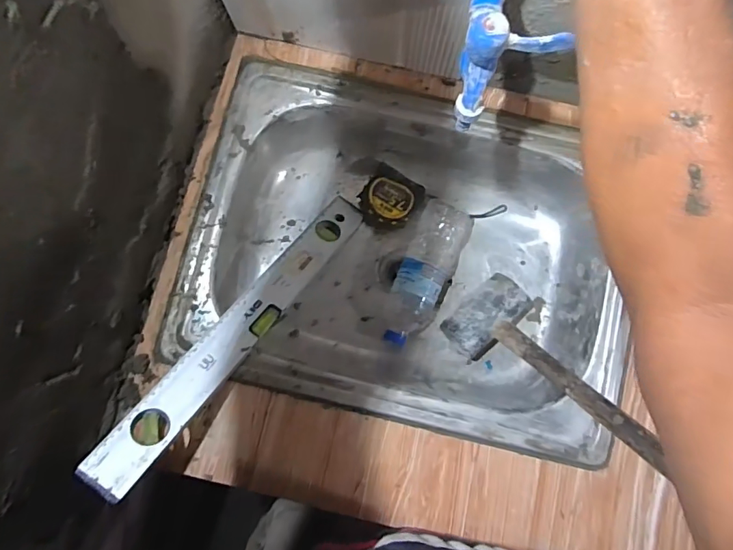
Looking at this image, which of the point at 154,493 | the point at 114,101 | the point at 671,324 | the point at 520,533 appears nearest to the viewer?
the point at 671,324

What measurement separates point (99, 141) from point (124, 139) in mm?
40

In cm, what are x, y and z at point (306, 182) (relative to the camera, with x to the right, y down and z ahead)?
(-9.2, -14.3, 71.0)

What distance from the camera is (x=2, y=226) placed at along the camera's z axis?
32.6cm

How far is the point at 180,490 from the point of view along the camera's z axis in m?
1.393

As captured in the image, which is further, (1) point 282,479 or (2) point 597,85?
(1) point 282,479

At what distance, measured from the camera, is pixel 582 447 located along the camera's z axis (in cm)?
52.7

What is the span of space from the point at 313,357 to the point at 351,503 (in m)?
0.214

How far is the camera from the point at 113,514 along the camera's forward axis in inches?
47.52

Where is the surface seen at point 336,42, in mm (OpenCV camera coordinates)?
(-39, -298, 591)

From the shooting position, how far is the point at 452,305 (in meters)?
0.686

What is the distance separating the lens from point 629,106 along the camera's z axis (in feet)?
0.736

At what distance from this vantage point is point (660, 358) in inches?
9.47

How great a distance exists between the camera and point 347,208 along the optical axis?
0.679 meters

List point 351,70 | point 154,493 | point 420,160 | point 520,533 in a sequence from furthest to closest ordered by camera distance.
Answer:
point 154,493
point 420,160
point 351,70
point 520,533

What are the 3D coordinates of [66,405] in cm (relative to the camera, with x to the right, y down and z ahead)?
(-29.3, 12.7, 45.0)

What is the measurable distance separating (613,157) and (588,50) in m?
0.057

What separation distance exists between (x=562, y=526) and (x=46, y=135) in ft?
2.039

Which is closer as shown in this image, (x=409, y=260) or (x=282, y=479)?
(x=282, y=479)

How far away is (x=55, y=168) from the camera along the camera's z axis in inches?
14.31

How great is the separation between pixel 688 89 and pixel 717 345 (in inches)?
4.64

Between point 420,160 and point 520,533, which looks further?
point 420,160

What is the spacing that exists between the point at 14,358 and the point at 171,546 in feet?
4.157
